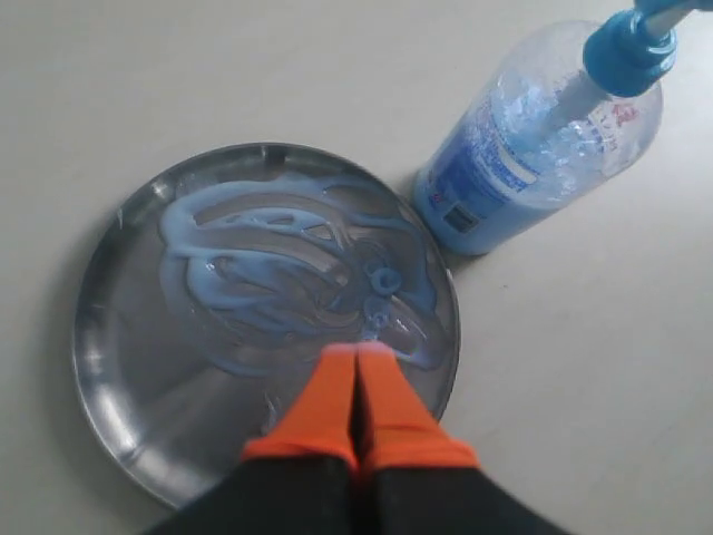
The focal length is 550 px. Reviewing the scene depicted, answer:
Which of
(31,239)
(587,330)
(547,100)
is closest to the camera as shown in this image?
(547,100)

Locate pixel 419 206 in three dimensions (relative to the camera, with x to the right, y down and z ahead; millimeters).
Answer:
(48, -26, 405)

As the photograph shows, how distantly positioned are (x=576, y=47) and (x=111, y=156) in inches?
12.17

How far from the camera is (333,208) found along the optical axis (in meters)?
0.408

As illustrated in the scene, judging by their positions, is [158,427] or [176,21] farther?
[176,21]

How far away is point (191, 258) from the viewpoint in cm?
37.9

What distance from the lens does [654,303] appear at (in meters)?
0.436

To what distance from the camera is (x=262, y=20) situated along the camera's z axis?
44.6cm

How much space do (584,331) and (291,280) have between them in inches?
8.85

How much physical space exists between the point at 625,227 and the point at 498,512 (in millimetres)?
437

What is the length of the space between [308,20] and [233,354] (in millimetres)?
275

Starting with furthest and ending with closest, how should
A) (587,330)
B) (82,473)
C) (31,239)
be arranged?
(587,330) > (31,239) > (82,473)

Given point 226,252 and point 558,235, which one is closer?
point 226,252

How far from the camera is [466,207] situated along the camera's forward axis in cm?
34.8

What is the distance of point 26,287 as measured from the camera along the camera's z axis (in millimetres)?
360

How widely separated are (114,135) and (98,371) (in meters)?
0.167

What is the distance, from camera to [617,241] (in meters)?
0.445

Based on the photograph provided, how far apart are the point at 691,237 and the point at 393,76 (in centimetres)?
27.9

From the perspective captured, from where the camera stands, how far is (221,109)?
418mm

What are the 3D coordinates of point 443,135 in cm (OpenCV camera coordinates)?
(7.2, -8.6, 44.5)

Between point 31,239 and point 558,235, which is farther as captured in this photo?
point 558,235

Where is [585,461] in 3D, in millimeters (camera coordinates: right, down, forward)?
(163, 155, 392)

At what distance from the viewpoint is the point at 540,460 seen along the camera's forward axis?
15.21 inches
